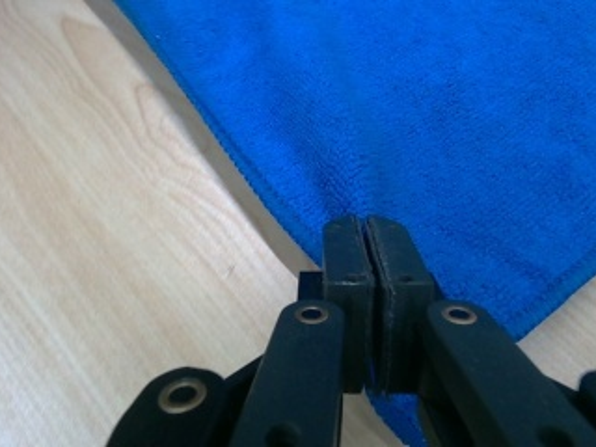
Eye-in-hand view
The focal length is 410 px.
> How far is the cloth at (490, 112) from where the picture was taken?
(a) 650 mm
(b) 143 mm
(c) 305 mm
(b)
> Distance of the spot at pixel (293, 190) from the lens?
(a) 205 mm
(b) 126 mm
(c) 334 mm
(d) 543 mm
(b)
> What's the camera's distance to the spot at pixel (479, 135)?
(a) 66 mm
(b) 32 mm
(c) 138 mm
(c)
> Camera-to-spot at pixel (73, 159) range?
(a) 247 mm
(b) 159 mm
(b)
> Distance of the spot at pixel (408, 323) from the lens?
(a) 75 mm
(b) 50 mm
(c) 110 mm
(a)
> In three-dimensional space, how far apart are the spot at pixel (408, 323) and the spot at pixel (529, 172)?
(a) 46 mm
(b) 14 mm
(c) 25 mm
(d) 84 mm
(d)
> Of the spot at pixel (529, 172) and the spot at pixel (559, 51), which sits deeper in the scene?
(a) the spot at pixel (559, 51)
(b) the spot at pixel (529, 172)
(a)
